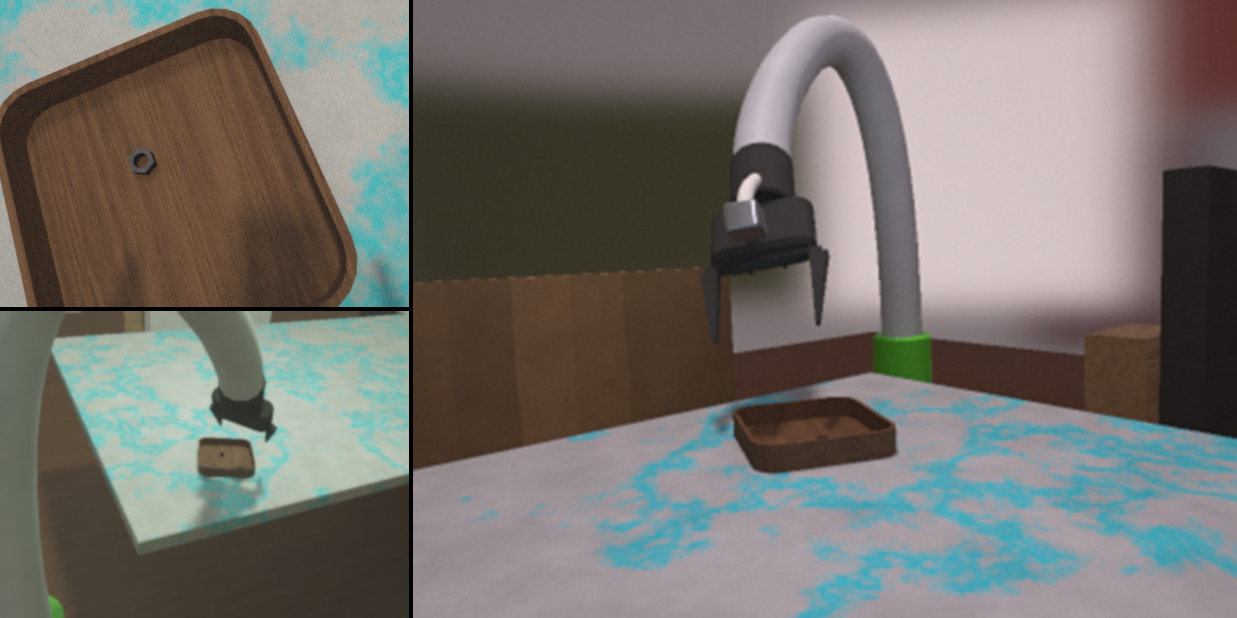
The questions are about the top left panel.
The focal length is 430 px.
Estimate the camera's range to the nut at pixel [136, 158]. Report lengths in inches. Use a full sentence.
Along the camera's viewing axis, the nut at pixel [136, 158] is 7.0 inches out.

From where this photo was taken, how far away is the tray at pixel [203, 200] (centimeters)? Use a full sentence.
In this image, the depth of the tray at pixel [203, 200] is roughly 17.2 centimeters.

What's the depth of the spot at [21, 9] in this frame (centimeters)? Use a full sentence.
From the viewpoint of this photo, the spot at [21, 9] is 21.8 centimeters away.

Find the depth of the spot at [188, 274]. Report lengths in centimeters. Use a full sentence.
The spot at [188, 274] appears at a camera distance of 16.6 centimeters.

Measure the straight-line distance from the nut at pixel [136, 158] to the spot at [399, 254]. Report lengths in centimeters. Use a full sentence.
As the crow flies, the nut at pixel [136, 158] to the spot at [399, 254] is 10.9 centimeters.

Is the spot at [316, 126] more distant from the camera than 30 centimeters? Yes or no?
No.

